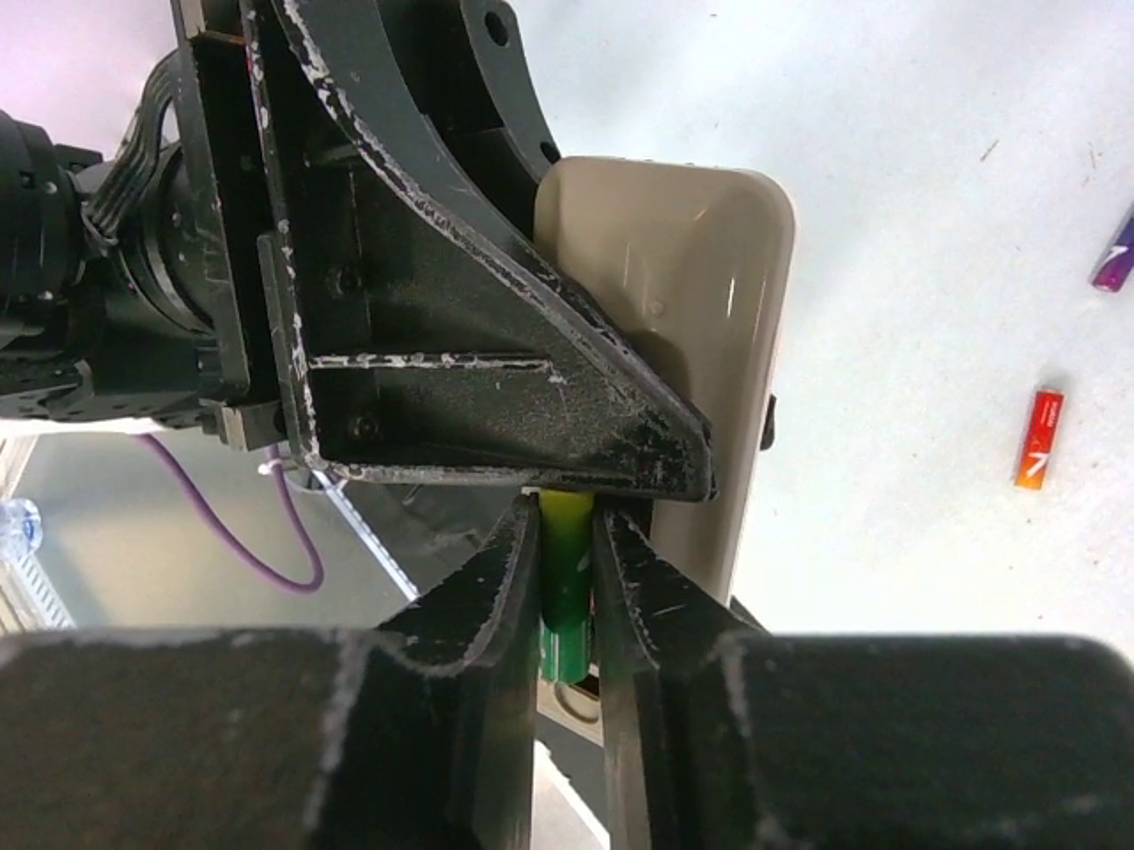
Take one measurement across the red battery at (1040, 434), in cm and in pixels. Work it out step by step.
Physical span ≈ 4.3 cm
Edges: (1027, 488), (1051, 392)
Apparent span = √((1051 - 1027)² + (488 - 392)²) = 99 px
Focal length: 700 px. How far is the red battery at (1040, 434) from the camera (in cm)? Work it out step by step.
Distance from the camera = focal length × physical span / apparent span = 700 × 4.3 / 99 = 30.4 cm
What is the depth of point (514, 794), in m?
0.080
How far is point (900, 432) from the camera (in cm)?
33.0
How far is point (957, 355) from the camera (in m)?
0.317
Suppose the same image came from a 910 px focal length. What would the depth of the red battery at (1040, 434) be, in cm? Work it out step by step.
Distance from the camera = focal length × physical span / apparent span = 910 × 4.3 / 99 = 39.5 cm
